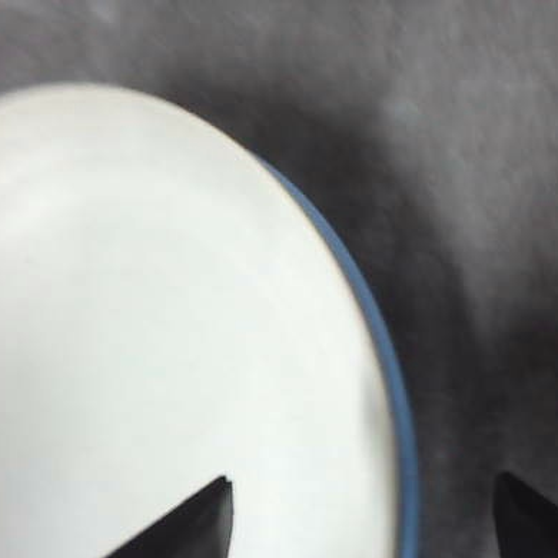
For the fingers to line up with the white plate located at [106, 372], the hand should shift 78mm to the left.
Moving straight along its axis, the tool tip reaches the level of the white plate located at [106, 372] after 77mm.
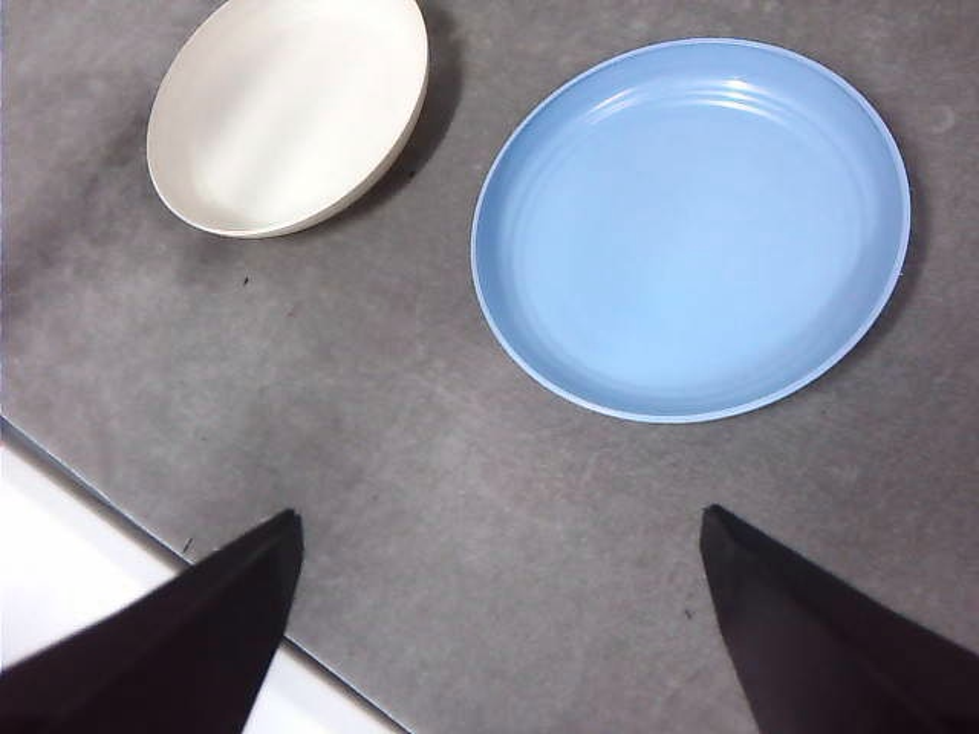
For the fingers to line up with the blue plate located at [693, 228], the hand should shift 96mm to the right.
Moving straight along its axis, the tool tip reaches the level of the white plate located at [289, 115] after 377mm.
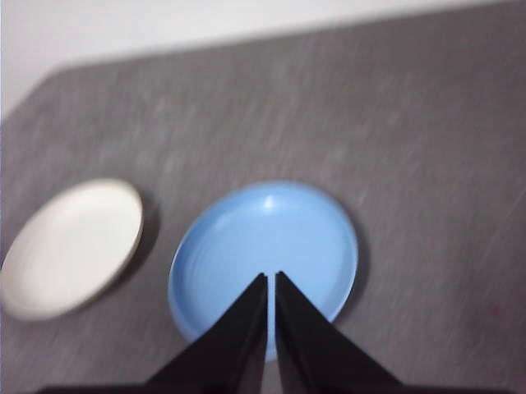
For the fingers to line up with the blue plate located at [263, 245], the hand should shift 7mm to the left.
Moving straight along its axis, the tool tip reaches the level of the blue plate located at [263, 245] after 262mm.
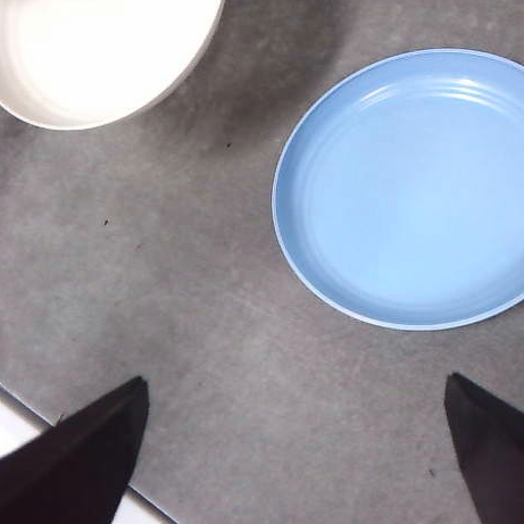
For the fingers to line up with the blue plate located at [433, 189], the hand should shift 93mm to the right.
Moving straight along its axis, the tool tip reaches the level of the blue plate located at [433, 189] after 241mm.
